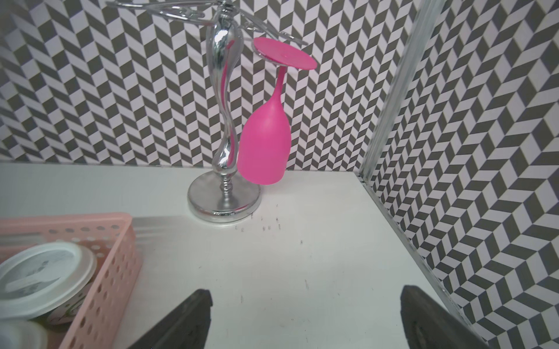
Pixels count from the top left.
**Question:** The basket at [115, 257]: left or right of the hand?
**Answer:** My answer: left.

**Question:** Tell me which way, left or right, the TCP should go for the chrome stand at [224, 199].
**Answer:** Left!

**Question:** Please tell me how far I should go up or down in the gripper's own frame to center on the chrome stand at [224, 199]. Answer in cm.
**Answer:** You'd move 12 cm down.

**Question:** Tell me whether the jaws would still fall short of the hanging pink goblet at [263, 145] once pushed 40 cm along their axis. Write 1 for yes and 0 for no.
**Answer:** 0

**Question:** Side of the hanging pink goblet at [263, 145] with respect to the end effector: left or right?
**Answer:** It's left for the hanging pink goblet at [263, 145].

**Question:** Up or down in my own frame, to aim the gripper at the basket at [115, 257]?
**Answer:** It's down.

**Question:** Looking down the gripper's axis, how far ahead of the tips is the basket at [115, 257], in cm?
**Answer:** The basket at [115, 257]: 9 cm.

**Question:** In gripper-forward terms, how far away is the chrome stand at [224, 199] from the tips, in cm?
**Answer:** About 28 cm along the axis.

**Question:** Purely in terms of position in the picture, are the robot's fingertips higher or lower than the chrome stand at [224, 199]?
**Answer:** The robot's fingertips are lower in the picture.

